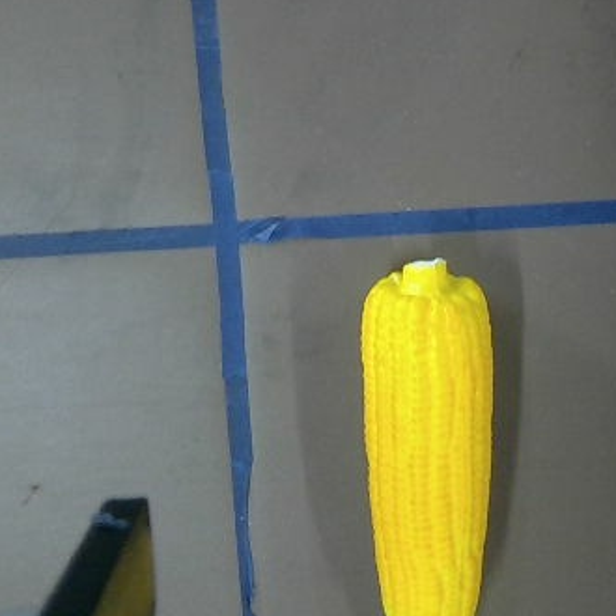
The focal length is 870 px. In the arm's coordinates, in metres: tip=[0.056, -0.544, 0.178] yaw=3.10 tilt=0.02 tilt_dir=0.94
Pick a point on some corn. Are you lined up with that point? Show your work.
Corn: pixel (426, 323)
Going straight down, the gripper lands at: (386, 299)
Gap right in the picture: about 0.014 m
Gap up in the picture: about -0.007 m
Picture right, in the arm's axes = (cos(yaw), sin(yaw)) = (cos(3.10), sin(3.10)) = (-0.999, 0.042)
Picture up, in the arm's axes = (-sin(yaw), cos(yaw)) = (-0.042, -0.999)
Move = gap right * picture right + gap up * picture up = 0.014 * (-0.999, 0.042) + (-0.007) * (-0.042, -0.999) = (-0.014, 0.008) m
Goal = tip + move = (0.056, -0.544) + (-0.014, 0.008) = (0.042, -0.536) m
Distance to move = sqrt((-0.014)^2 + 0.008^2) = 0.016 m
Lined up (within 0.02 m)? 0.016 < 0.02, so yes
